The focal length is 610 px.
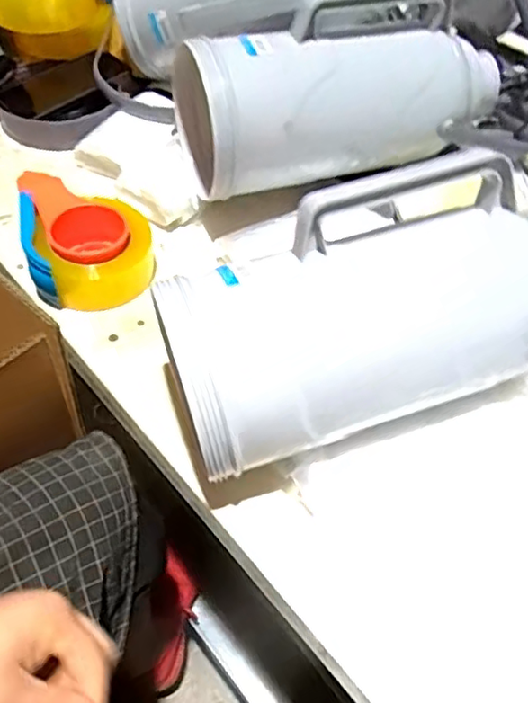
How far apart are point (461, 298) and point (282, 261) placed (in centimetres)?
14.3

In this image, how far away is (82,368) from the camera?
0.570 meters

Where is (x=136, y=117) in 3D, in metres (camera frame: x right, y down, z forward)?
(-0.162, -0.297, 0.777)

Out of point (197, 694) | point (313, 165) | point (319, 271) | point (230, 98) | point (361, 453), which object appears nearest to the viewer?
point (319, 271)

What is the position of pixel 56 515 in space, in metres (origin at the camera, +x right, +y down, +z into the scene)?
(-0.159, 0.125, 0.462)

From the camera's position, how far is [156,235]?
694mm

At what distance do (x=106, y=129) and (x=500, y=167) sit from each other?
0.505 meters

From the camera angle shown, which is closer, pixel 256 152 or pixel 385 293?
pixel 385 293

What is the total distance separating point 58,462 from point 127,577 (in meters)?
0.121

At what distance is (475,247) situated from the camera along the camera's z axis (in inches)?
18.54

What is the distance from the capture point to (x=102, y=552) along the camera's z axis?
481 millimetres

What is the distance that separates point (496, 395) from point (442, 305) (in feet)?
0.363

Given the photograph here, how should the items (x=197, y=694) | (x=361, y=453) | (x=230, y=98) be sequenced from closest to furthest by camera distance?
(x=361, y=453)
(x=230, y=98)
(x=197, y=694)

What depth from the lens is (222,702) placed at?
3.096ft

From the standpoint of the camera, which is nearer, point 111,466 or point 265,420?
point 265,420

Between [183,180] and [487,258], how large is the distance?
0.363 meters

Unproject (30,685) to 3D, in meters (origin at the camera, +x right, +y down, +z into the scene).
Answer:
(-0.126, 0.180, 0.325)

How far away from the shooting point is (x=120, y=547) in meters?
0.510

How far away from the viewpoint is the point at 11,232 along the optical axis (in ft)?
2.274

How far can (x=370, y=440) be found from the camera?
504 mm

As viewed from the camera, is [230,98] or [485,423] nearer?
[485,423]

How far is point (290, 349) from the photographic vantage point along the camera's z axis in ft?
1.468

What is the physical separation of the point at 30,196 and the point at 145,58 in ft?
0.950
